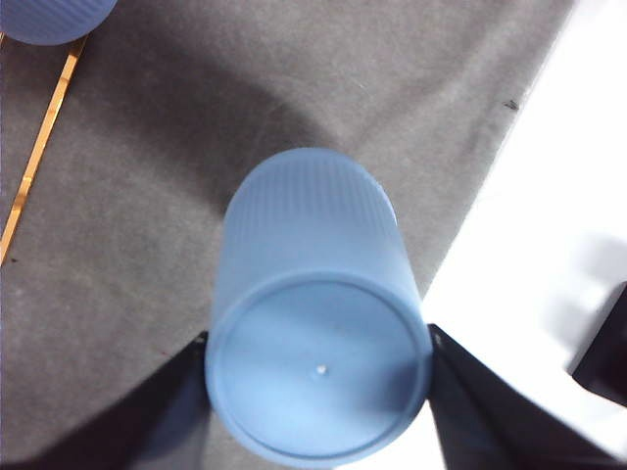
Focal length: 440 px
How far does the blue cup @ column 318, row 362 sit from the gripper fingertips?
0.7 inches.

